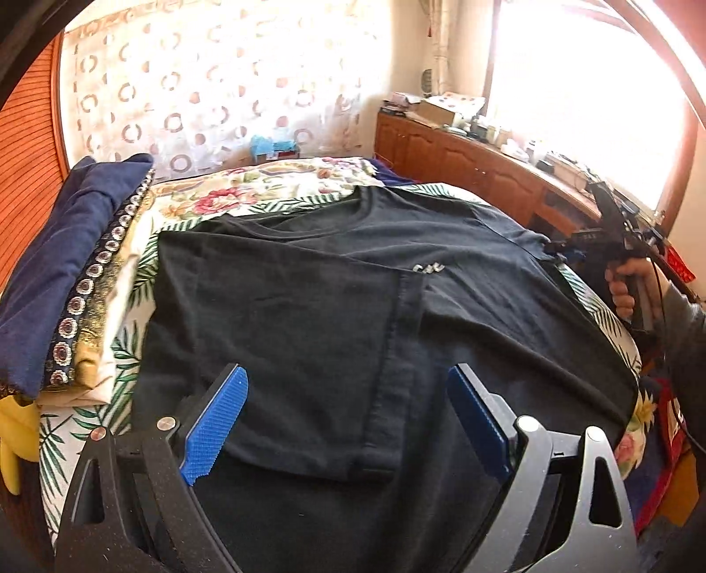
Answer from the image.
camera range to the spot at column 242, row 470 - 5 in.
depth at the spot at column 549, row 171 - 42 in.
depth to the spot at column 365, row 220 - 12 in.
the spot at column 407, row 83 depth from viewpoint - 65 in.
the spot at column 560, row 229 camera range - 37 in.
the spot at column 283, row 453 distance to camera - 5 in.
